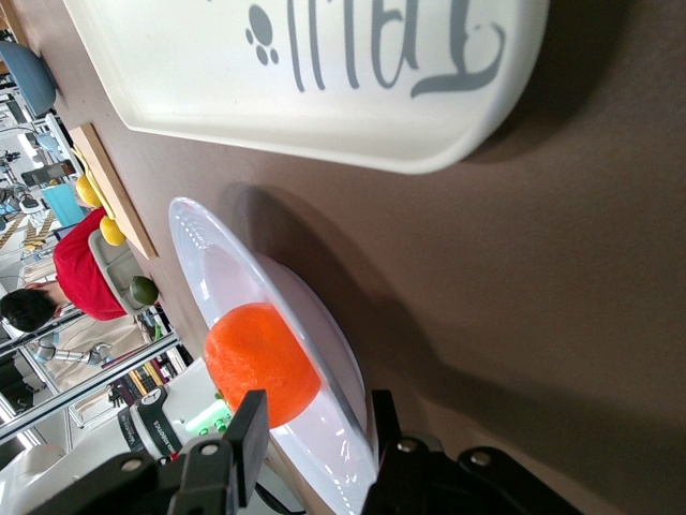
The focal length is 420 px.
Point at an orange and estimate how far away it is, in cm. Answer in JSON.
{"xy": [253, 353], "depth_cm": 20.4}
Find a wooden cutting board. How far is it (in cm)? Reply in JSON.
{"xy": [87, 142], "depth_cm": 67.4}
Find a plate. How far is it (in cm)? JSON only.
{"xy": [393, 86], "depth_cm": 10.7}
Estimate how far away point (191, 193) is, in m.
0.341
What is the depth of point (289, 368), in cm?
20.2
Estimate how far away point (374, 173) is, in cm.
13.4
